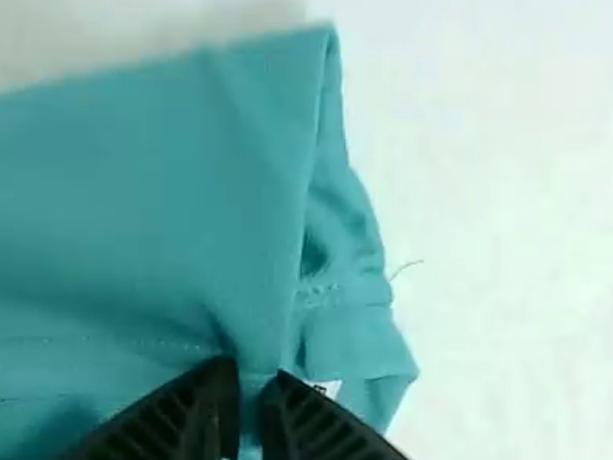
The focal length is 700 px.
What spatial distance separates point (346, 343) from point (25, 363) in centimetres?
6.8

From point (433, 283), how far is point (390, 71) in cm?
5.1

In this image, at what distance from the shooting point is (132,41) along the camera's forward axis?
15.6 centimetres

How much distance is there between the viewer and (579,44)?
15.7 cm

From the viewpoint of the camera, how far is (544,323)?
0.174m

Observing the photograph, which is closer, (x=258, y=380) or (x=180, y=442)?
(x=180, y=442)

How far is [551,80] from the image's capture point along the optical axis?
0.522ft

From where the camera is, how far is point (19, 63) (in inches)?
6.21

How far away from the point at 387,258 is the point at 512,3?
0.061 meters

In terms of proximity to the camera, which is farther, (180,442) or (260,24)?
(260,24)

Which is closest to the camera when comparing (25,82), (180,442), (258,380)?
(180,442)

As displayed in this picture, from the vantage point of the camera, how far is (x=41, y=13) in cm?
15.5

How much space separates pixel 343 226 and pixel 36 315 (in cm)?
6.6

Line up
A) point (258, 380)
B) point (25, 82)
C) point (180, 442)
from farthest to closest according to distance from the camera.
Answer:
1. point (25, 82)
2. point (258, 380)
3. point (180, 442)

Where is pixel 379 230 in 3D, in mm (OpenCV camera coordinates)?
(16, 0, 157)

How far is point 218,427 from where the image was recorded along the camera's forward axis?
123 mm

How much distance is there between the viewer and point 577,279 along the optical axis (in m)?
0.171

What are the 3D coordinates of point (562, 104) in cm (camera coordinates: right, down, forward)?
(5.6, -2.7, 16.0)

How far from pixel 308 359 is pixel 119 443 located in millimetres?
56

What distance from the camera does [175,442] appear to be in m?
0.107

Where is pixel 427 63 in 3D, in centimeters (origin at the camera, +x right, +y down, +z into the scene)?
(2.6, -3.6, 15.8)
